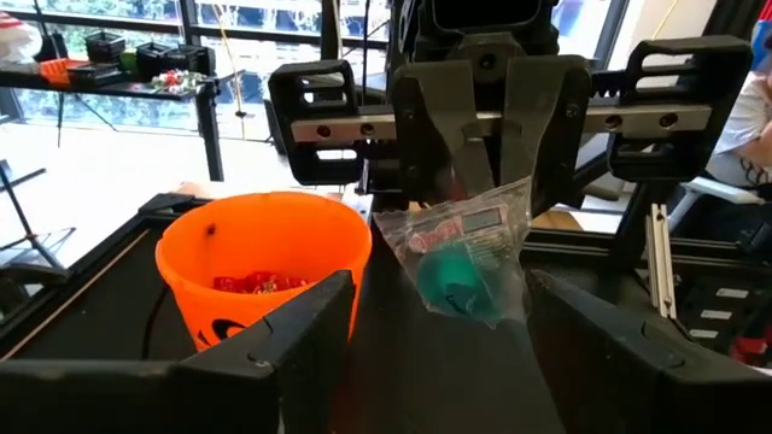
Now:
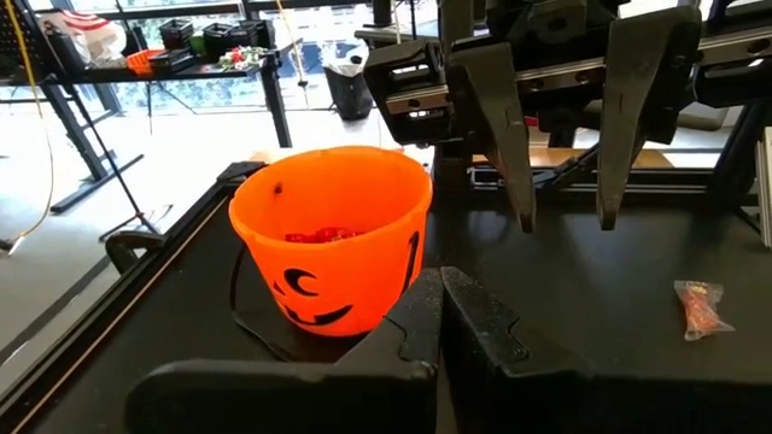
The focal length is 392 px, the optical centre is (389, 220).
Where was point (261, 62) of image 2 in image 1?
[198, 88]
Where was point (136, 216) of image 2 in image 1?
[27, 238]
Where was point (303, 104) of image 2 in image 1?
[239, 133]
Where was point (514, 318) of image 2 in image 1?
on the gripper
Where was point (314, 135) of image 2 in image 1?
[248, 167]
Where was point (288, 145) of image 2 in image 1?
[220, 177]
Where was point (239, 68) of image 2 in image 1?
[173, 91]
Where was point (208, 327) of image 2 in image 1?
hidden
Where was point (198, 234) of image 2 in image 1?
[110, 270]
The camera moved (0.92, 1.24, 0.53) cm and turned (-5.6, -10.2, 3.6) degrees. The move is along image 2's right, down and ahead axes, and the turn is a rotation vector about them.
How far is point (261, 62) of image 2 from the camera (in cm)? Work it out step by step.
Same point in image 1: (198, 88)
Lens distortion: small
Without the rotation = (198, 88) rotated by (5.6, 10.2, -3.6) degrees = (265, 65)
Parallax in x = 265 − 261 = 4 px, too small to triangulate
Estimated depth ≈ 179.2 cm
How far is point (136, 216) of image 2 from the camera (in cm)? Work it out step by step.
Same point in image 1: (27, 238)
Lens distortion: small
Without the rotation = (27, 238) rotated by (5.6, 10.2, -3.6) degrees = (140, 217)
Parallax in x = 140 − 136 = 4 px, too small to triangulate
Estimated depth ≈ 210.0 cm
